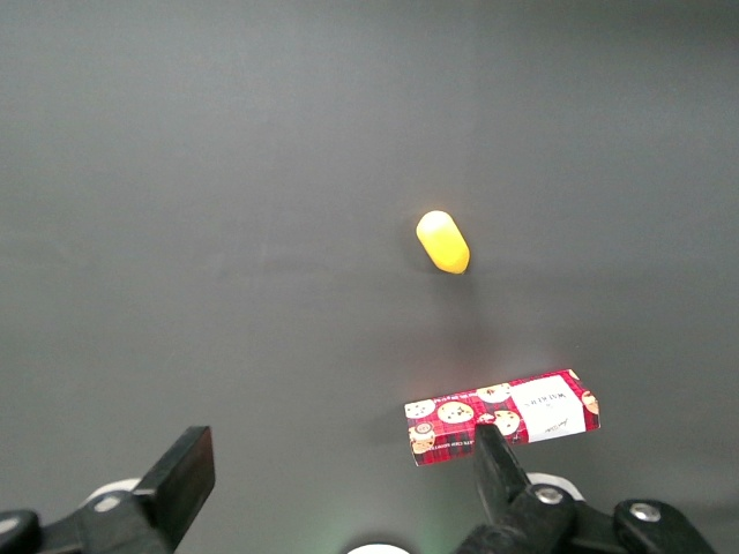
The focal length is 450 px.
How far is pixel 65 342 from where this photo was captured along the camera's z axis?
2.001 ft

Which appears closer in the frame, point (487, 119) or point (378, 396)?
point (487, 119)

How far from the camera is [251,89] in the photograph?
53.4 cm

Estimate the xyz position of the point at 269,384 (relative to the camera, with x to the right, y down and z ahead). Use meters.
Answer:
(-0.145, 0.143, 0.629)

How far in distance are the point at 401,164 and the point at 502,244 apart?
16.7 cm

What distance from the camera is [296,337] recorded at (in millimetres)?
612

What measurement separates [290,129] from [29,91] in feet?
1.040

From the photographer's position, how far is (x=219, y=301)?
599 millimetres

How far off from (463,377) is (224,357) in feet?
1.092

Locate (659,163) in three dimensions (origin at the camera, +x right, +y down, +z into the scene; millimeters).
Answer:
(360, -150, 558)

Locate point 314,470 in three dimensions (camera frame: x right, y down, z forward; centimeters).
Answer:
(-8.6, 27.8, 66.2)

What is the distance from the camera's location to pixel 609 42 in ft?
1.718

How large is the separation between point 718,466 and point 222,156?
2.695 feet

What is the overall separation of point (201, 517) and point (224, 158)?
572 mm

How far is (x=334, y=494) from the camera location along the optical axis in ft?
2.207

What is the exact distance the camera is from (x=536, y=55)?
52.6 centimetres

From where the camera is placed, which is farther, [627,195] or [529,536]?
[627,195]

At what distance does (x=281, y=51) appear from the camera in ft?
1.716

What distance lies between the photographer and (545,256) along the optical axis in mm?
585

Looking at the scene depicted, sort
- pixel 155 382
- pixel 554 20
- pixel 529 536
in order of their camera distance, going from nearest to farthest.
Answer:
pixel 529 536 < pixel 554 20 < pixel 155 382

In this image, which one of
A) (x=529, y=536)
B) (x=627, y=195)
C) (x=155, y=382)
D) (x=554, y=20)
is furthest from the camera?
(x=155, y=382)

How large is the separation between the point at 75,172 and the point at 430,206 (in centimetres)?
44.8

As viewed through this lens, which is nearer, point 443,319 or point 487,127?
point 487,127
